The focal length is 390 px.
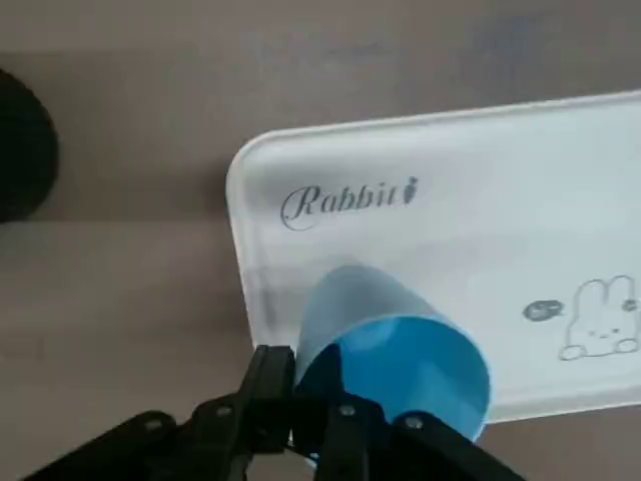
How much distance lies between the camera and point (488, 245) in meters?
0.257

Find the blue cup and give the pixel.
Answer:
[396, 355]

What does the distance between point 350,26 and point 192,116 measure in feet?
0.343

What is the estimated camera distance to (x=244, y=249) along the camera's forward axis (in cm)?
24.9

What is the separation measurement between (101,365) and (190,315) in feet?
0.249

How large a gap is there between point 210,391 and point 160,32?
0.234 m

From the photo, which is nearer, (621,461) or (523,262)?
(523,262)

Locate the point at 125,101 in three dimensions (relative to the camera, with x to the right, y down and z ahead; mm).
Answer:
(-115, -83, 224)

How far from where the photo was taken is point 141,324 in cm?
26.3

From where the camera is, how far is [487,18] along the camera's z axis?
22.0cm

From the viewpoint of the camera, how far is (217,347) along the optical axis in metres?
0.269

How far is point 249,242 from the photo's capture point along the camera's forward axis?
0.248 metres

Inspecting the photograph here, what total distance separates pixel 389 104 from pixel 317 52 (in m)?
0.051

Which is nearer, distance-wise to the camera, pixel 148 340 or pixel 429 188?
pixel 429 188

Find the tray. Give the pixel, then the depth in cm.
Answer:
(521, 210), 25.1 cm

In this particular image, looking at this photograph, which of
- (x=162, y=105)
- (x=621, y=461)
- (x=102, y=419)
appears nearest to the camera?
(x=162, y=105)

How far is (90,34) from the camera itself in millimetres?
214

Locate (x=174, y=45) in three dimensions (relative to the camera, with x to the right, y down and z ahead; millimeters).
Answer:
(-84, -113, 217)

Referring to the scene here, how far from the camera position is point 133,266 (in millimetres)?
251
